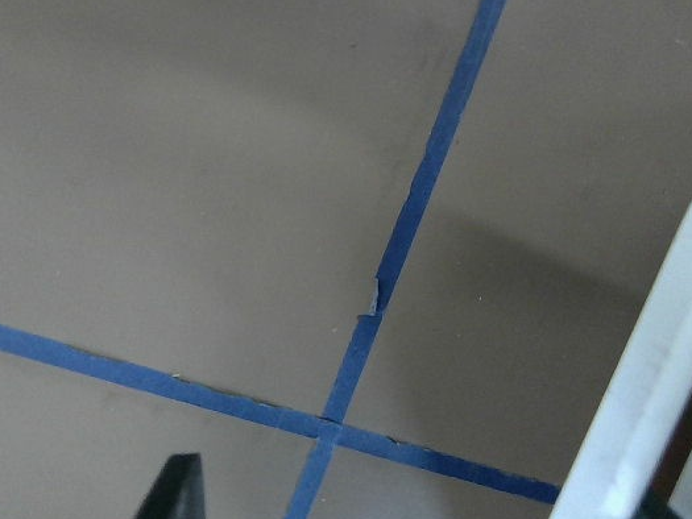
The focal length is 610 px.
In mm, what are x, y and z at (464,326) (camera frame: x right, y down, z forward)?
(53, 29, 272)

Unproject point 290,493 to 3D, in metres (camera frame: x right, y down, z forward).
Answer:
(-0.024, 0.103, 0.273)

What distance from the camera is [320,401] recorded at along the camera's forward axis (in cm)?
26.7

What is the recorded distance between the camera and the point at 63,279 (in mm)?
238

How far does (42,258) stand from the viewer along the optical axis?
0.235 meters

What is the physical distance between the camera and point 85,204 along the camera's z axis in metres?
0.234

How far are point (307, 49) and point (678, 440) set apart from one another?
0.218 metres

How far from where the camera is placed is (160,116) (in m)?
0.232

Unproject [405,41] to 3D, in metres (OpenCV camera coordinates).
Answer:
(0.024, -0.088, 0.243)

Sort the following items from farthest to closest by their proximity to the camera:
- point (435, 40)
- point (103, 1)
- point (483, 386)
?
point (483, 386) > point (435, 40) > point (103, 1)

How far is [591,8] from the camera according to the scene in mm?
254

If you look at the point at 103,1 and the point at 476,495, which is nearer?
the point at 103,1

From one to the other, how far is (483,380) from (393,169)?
105 mm

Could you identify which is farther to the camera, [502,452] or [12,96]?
[502,452]

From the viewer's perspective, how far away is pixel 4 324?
23.7 cm

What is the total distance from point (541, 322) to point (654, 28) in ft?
0.453

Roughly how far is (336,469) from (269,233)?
11.1 centimetres

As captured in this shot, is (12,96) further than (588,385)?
No

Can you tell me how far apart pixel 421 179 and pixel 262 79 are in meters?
0.076

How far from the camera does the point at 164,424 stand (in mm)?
256

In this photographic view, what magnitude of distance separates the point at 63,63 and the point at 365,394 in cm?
18.0

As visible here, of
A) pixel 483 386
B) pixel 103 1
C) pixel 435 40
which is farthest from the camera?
pixel 483 386

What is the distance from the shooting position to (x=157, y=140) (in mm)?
234
